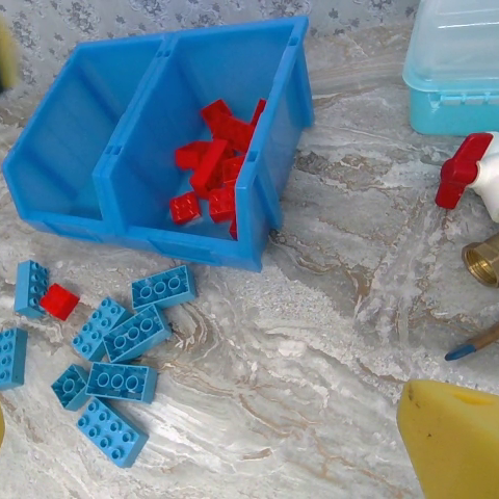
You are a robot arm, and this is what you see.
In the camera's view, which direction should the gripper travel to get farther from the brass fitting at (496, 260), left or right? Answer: left
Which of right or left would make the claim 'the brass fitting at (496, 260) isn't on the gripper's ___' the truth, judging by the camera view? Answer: left
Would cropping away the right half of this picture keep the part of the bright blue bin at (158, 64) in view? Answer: yes
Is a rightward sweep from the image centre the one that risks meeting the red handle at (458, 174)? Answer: yes
